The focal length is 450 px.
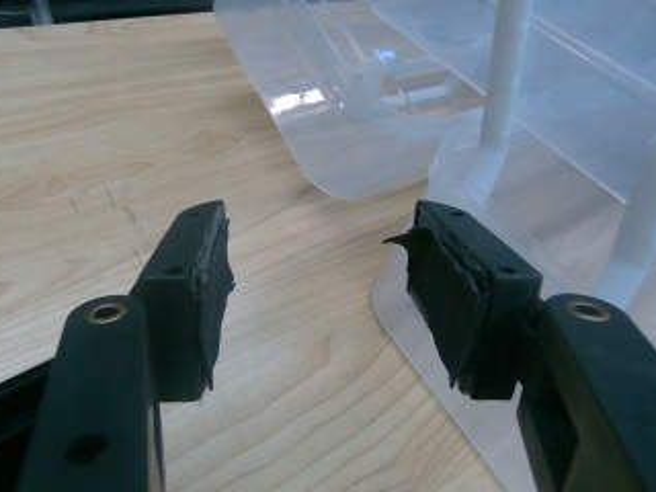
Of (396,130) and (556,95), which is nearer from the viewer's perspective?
(556,95)

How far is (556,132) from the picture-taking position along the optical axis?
6.02 inches

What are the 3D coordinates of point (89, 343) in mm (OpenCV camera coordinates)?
(-36, 15, 63)

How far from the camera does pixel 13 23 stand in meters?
1.388

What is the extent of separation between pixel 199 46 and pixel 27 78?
0.461 ft

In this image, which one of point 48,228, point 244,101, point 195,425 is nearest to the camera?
point 195,425

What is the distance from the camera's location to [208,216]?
100mm

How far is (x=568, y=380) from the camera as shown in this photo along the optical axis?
0.217 feet

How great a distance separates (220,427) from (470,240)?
0.147 m

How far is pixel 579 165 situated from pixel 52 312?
0.226 metres

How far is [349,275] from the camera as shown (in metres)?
0.261

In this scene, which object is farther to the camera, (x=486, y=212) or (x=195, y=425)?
(x=195, y=425)

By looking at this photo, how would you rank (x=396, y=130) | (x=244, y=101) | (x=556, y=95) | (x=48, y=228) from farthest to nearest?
(x=244, y=101), (x=48, y=228), (x=396, y=130), (x=556, y=95)

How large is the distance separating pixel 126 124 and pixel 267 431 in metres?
0.224

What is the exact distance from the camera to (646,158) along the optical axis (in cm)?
13.1

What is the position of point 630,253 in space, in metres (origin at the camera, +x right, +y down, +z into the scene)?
(0.090, 0.002, 0.141)

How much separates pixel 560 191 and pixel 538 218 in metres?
0.047

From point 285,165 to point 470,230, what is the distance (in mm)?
224

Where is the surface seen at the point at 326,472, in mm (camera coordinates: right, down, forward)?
(-1, 97, 191)

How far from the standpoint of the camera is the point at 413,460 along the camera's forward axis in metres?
0.204

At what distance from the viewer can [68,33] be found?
344mm

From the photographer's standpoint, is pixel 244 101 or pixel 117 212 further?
pixel 244 101

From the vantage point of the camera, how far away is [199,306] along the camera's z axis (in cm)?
7.8
